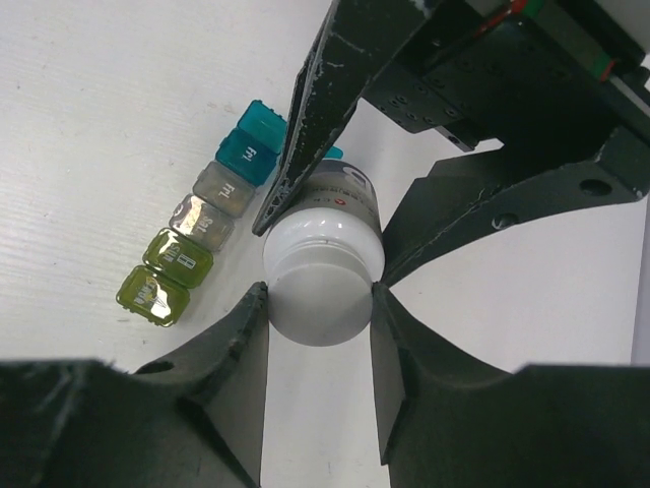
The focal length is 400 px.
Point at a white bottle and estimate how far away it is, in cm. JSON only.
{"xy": [323, 251], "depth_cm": 13.7}
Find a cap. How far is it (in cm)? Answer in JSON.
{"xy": [319, 285], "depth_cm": 13.4}
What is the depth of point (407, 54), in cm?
13.4
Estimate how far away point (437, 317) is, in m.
0.363
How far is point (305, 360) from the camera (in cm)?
31.7
